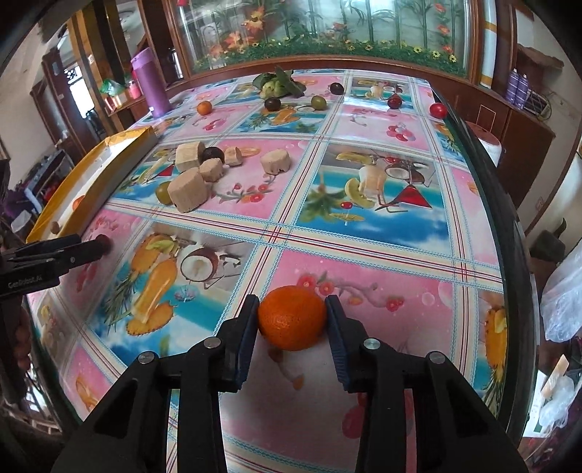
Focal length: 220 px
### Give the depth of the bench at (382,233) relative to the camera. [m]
It's 0.153 m away.

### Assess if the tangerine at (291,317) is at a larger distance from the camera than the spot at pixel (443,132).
no

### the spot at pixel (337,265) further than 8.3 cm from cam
yes

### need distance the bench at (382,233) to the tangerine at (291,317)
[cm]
That's roughly 9.6 cm.

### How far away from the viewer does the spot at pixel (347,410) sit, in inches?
3.5 in from the camera.

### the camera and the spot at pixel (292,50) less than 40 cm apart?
no

